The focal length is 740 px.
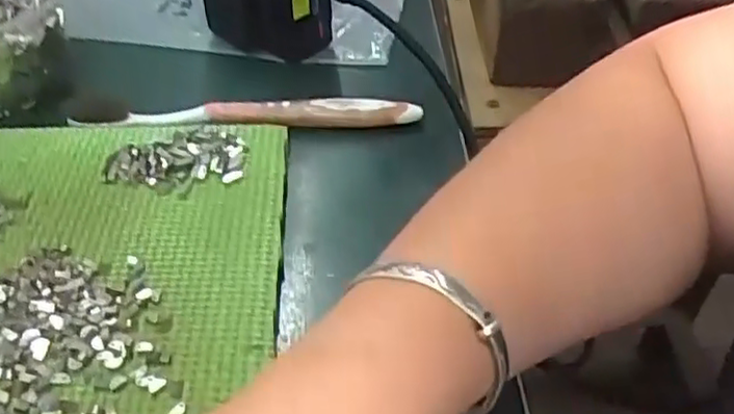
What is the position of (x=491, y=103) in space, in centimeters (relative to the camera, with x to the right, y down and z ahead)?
(7.4, -6.1, 43.8)

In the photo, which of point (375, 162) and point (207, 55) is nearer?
point (375, 162)

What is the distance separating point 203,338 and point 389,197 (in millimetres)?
124

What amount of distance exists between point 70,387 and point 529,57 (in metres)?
0.292

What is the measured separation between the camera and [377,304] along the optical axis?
0.206 m

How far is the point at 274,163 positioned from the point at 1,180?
0.427 feet

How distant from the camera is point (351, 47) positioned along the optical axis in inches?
17.78

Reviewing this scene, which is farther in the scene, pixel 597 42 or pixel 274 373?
pixel 597 42

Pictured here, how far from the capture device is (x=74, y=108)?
1.321ft

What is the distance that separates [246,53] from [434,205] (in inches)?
9.62

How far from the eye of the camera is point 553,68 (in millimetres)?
428

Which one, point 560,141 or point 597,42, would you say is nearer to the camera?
point 560,141

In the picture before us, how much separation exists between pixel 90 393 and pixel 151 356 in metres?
0.024

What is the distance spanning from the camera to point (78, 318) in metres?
0.285

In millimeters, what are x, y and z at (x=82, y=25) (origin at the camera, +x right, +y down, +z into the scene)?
(-206, -132, 537)

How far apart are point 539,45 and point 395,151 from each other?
3.96 inches

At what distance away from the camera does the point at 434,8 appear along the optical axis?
0.542 meters

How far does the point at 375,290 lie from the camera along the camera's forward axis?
0.212m

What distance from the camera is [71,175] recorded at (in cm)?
35.4

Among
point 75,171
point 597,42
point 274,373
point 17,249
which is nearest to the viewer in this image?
point 274,373

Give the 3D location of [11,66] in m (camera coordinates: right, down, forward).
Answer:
(-0.181, -0.072, 0.377)

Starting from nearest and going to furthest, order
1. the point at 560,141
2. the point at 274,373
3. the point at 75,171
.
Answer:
the point at 274,373
the point at 560,141
the point at 75,171

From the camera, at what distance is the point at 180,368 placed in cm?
27.3
